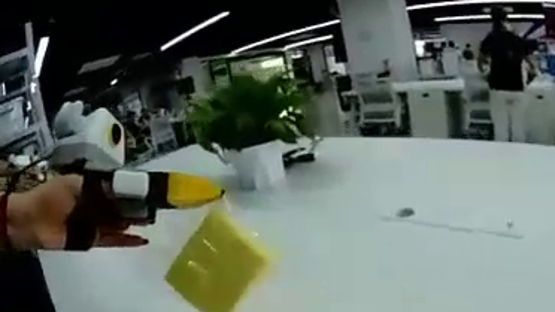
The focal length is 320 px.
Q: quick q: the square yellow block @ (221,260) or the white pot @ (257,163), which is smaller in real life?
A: square yellow block
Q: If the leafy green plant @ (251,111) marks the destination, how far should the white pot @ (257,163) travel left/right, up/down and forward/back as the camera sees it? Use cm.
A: left by 0.9, up by 13.1, back by 6.4
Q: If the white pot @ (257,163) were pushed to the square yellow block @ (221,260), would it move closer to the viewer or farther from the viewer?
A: closer
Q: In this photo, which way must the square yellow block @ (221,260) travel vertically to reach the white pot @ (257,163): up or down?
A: up
